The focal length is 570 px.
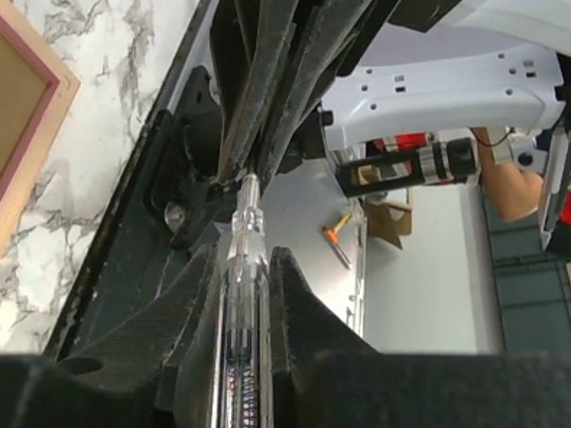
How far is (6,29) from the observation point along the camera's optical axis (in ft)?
1.147

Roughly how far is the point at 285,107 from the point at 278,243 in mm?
558

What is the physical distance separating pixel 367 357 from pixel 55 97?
0.388m

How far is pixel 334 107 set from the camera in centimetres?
46.7

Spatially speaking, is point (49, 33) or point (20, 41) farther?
point (49, 33)

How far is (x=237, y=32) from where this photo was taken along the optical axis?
212 millimetres

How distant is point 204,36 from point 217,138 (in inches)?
6.86

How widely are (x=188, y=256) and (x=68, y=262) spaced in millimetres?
149

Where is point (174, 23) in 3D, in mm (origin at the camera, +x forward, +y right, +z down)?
(576, -116, -198)

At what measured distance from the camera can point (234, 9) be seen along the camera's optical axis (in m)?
0.210

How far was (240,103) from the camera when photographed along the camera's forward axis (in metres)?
0.176

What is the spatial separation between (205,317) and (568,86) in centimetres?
43.7

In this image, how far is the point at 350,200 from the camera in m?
1.069

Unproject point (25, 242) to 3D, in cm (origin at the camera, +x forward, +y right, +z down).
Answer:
(35.7, -16.6, 1.8)

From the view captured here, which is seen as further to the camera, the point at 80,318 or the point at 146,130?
the point at 146,130

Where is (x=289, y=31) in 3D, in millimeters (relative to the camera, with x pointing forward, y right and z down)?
(173, 1, -57)

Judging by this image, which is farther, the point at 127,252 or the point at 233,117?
the point at 127,252

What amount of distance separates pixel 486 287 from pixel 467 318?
250mm

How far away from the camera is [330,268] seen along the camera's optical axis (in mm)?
899

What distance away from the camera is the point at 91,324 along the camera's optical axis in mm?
398

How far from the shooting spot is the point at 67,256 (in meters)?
0.390

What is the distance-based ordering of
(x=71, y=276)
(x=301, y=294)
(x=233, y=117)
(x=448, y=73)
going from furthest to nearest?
(x=448, y=73) → (x=71, y=276) → (x=233, y=117) → (x=301, y=294)

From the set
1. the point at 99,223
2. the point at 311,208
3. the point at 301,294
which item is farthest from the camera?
the point at 311,208
